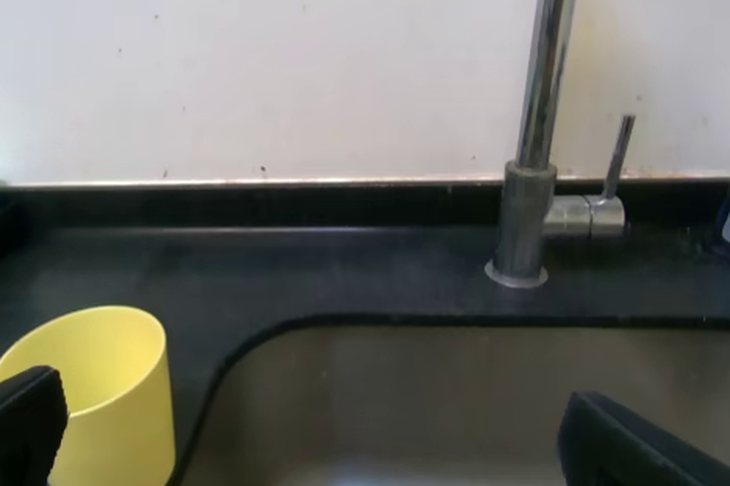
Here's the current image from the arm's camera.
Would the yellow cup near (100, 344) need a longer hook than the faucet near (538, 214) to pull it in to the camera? no
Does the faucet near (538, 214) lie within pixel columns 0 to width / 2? no
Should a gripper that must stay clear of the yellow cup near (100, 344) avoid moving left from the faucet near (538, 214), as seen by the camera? yes
